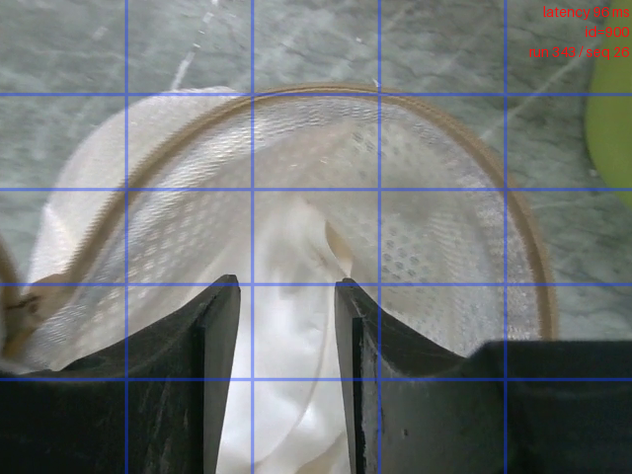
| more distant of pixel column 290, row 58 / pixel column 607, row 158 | pixel column 290, row 58 |
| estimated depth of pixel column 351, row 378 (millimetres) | 99 |
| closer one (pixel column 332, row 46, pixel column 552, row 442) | pixel column 552, row 442 |
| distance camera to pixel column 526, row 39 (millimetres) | 215 |
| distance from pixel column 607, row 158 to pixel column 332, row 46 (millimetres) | 136 |
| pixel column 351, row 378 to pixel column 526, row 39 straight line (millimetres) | 200 |
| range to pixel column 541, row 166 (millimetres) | 218 |
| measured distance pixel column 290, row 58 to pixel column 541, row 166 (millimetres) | 138 |
